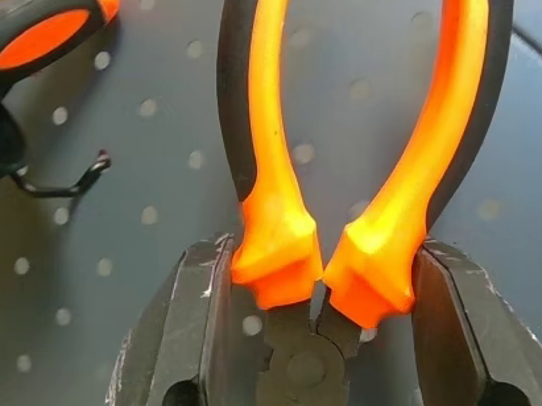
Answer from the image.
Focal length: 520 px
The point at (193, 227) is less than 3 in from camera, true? no
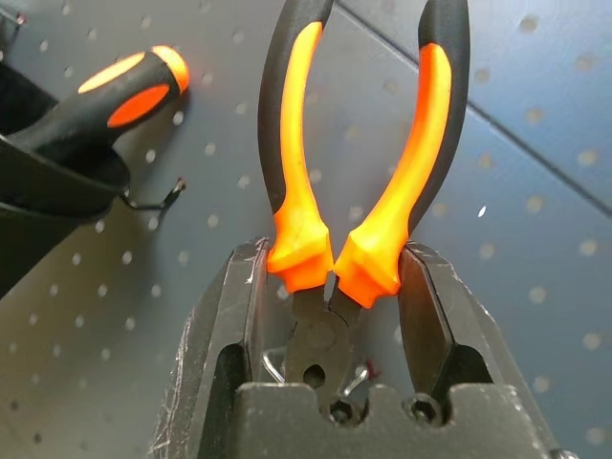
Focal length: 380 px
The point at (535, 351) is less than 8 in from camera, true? yes
